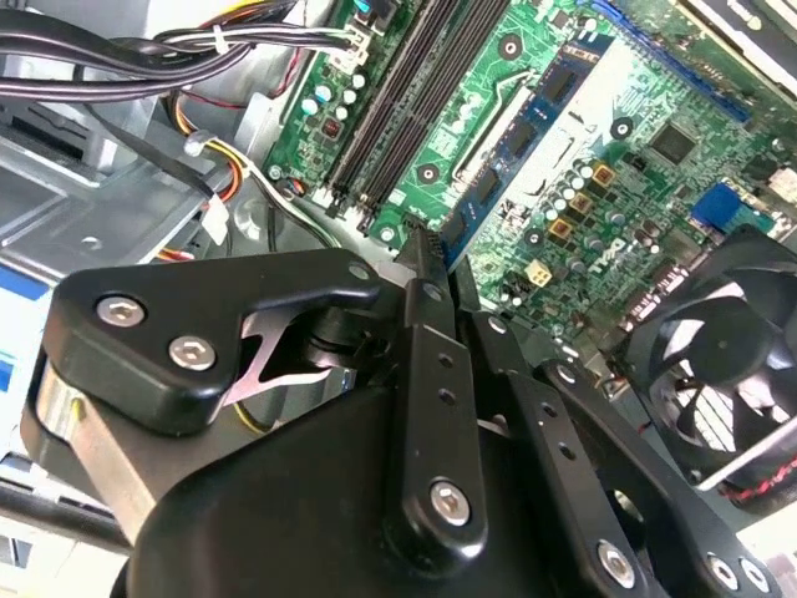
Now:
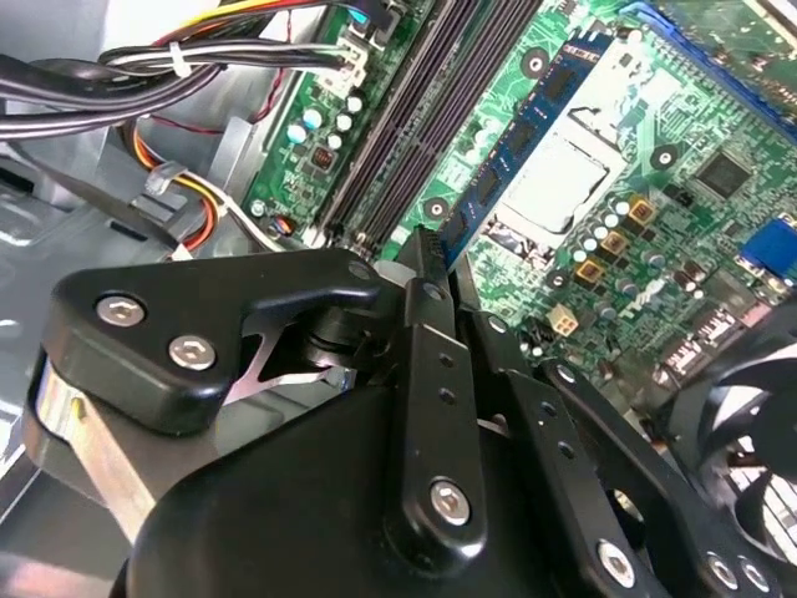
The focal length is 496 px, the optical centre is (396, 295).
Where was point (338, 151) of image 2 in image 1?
[344, 122]
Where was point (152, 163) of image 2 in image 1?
[189, 130]
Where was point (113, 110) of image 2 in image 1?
[166, 79]
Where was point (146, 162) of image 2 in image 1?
[184, 129]
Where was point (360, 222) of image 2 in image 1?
[362, 185]
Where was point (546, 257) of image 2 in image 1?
[523, 216]
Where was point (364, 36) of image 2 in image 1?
[366, 24]
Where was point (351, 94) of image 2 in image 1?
[356, 72]
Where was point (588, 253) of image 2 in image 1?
[559, 212]
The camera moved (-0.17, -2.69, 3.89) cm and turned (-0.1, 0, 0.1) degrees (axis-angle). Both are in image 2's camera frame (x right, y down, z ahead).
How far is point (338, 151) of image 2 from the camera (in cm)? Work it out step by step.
In image 1: (344, 122)
Lens distortion: small
With the camera's turn undone = (344, 122) rotated by (0.1, 0, -0.1) degrees = (344, 121)
Shift in y = 121 - 151 = -30 px
Pixels from centre = 121 - 295 = -174 px
Depth = (focal length · move down - pixels from centre · move ahead) / shift = (496 · (-2.69) - (-174) · 3.89) / (-30) = (-1334.24 - (-676.86)) / (-30) = -657.38 / (-30) = 21.9 cm
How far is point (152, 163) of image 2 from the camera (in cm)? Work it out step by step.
In image 1: (189, 130)
Lens distortion: small
With the camera's turn undone = (189, 130) rotated by (0.1, 0, -0.1) degrees = (189, 129)
Shift in x = 189 - 152 = 37 px
Pixels from centre = 189 - 396 = -207 px
Depth = (focal length · move right - pixels from centre · move ahead) / shift = (496 · (-0.17) - (-207) · 3.89) / 37 = (-84.32 - (-805.23)) / 37 = 720.91 / 37 = 19.5 cm
